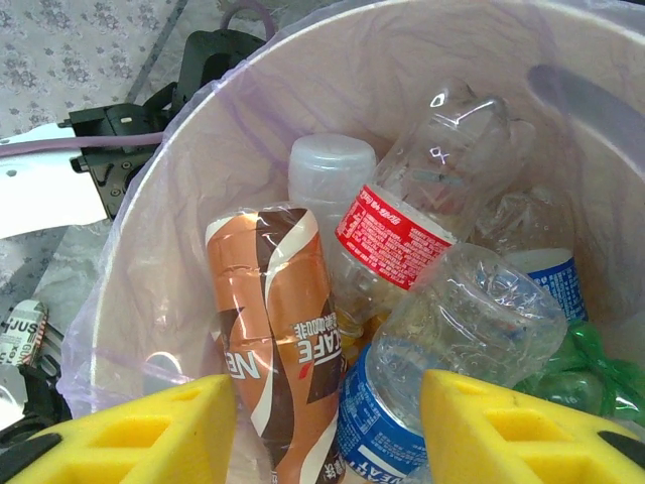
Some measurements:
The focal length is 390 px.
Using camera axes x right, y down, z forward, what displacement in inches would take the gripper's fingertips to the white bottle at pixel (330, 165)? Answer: (0.1, -3.1, 5.3)
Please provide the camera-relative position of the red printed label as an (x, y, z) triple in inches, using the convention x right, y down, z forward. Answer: (1.0, -0.2, 7.6)
